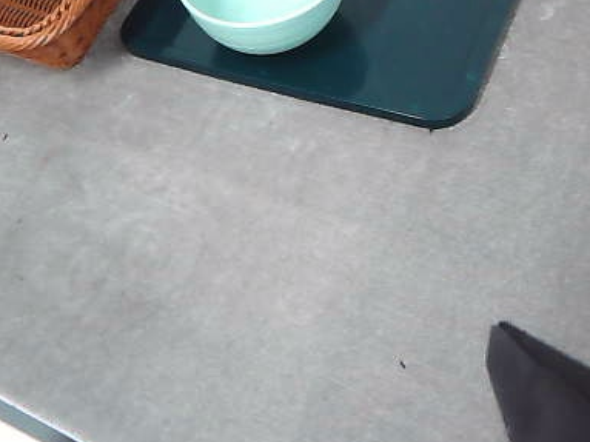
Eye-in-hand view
[request] If you measured straight from the tabletop at (238, 257) to the point at (39, 382) with a ruler, what would you get? (in cm)
[reply] 13.5
[request] At what distance from the camera does the tabletop at (238, 257) appear? (in cm)
[reply] 41.7
[request] I want the one farther from the camera, the point at (555, 10) or the point at (199, 382).
[reply] point at (555, 10)
[request] How far off is the point at (39, 382) from whoever took this picture? (in cm)
[reply] 39.7
[request] What's the camera's distance to the point at (91, 48)? (in cm)
[reply] 52.2
